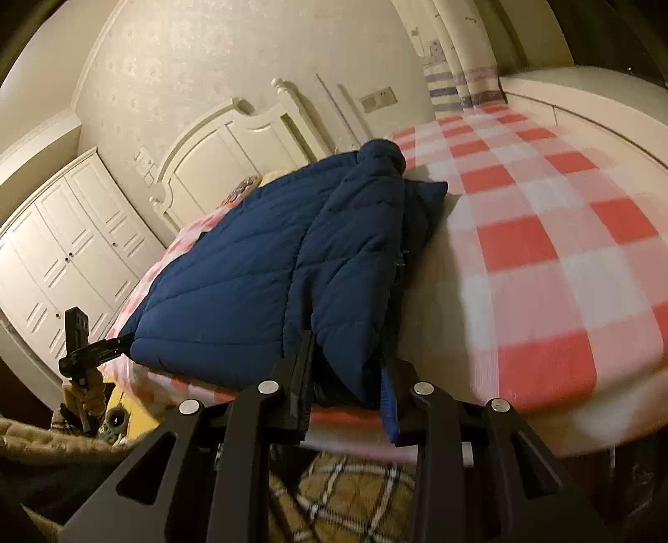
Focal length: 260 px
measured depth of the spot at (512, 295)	13.6 centimetres
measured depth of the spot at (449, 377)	12.6 centimetres
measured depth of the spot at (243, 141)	127.7 centimetres
